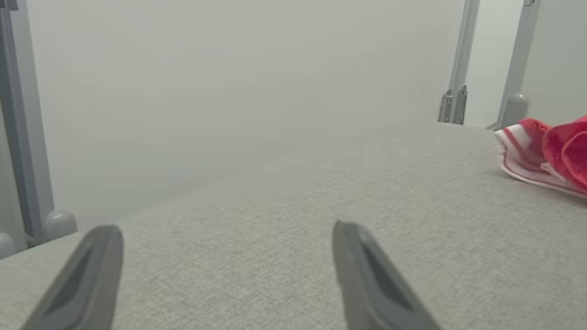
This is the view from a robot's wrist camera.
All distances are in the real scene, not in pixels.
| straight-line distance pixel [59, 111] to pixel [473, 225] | 17.4 inches |
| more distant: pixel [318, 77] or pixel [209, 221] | pixel [318, 77] |
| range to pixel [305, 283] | 10.0 inches |
